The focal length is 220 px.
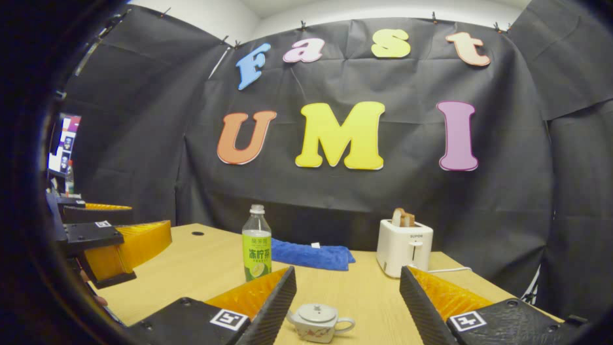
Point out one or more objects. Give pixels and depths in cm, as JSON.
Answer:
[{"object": "bottle", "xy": [256, 254], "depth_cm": 38.3}, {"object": "small white teapot", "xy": [319, 322], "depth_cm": 22.1}]

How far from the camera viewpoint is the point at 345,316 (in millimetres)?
315

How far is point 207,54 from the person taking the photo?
4.288ft

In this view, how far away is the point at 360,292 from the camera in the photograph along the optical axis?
1.399ft

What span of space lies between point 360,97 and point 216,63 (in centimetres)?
125.0

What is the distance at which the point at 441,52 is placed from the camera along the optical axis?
0.765 meters

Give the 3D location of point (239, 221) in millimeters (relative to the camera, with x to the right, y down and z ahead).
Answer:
(-341, 262, 1006)

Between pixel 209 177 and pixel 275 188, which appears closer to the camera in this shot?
pixel 275 188

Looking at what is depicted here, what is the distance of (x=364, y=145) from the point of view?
83.4 cm

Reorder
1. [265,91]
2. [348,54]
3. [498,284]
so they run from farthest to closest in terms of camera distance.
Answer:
[265,91]
[348,54]
[498,284]

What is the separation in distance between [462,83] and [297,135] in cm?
79.9

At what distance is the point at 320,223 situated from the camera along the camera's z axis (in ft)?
2.814

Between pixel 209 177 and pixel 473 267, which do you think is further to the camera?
pixel 209 177

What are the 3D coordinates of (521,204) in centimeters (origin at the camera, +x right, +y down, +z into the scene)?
(82.7, 11.7, 51.6)

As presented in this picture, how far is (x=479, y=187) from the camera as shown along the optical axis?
2.039 feet

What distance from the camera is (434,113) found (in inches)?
28.94

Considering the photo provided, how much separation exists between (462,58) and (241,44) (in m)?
1.531

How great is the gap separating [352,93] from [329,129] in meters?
0.221
